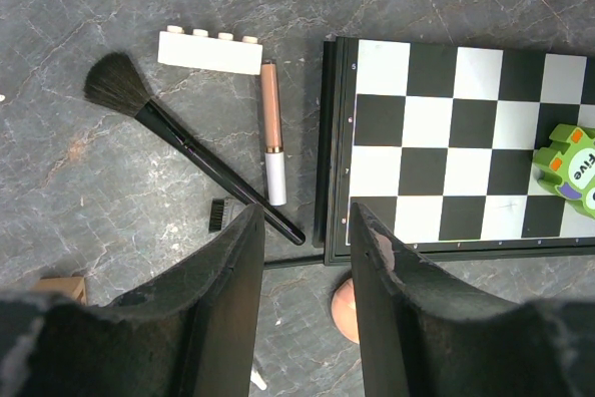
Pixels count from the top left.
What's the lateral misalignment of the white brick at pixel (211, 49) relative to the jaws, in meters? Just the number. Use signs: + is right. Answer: -0.060
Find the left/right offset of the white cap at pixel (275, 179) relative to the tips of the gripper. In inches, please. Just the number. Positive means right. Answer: -0.9
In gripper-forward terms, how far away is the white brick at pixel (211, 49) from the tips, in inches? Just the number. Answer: 5.7
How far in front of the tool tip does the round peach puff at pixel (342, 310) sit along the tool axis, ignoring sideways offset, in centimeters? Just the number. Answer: 4.5
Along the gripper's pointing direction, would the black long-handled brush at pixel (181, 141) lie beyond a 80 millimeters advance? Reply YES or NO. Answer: YES.
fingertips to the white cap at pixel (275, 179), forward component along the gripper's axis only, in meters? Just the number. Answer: 0.108
